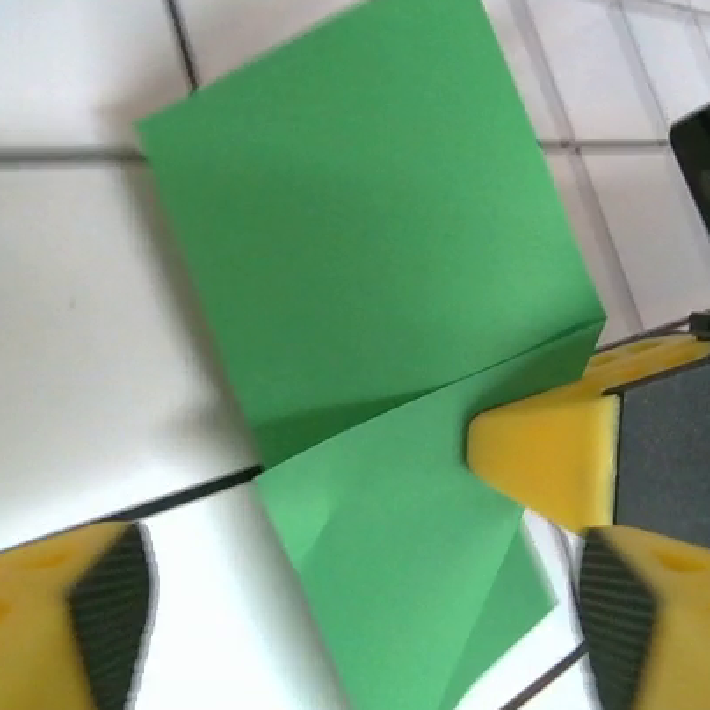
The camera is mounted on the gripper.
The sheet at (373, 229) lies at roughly 17.8 centimetres from the camera.
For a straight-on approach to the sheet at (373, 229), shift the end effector 0.3 centimetres to the right and 1.0 centimetres up.
